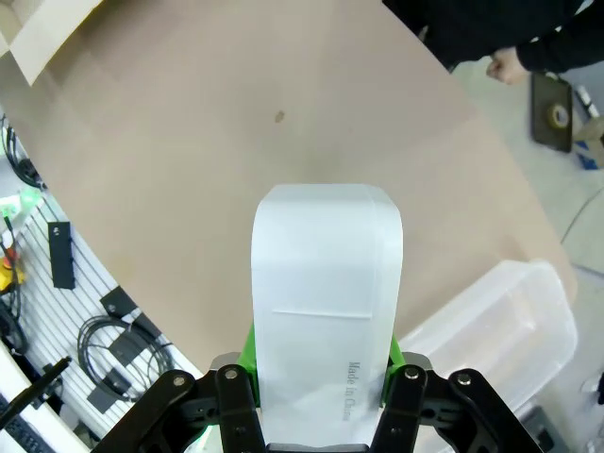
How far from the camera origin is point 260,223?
9.9 centimetres

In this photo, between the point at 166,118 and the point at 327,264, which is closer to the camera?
the point at 327,264

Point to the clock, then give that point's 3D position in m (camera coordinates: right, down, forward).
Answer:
(326, 283), at (0.007, 0.014, 0.096)

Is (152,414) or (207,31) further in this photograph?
(207,31)

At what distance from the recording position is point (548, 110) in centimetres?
128.8

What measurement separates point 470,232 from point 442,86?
224 millimetres

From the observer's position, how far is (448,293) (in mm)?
492

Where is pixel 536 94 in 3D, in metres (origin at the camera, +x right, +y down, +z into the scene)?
(1.138, -0.676, 1.287)

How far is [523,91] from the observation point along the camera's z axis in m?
1.30

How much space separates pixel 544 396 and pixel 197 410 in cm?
224.7

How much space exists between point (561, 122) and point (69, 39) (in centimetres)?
189.9

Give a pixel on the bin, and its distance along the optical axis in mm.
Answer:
(500,330), 502 mm

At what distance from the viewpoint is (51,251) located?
24.12 inches

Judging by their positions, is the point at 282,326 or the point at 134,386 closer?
the point at 282,326

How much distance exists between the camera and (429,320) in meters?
0.49

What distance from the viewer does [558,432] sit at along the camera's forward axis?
1.53m

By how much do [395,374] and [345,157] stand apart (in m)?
0.39

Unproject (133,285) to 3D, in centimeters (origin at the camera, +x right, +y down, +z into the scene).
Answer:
(-26.4, 8.0, 49.2)

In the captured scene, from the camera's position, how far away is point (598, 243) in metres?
1.40
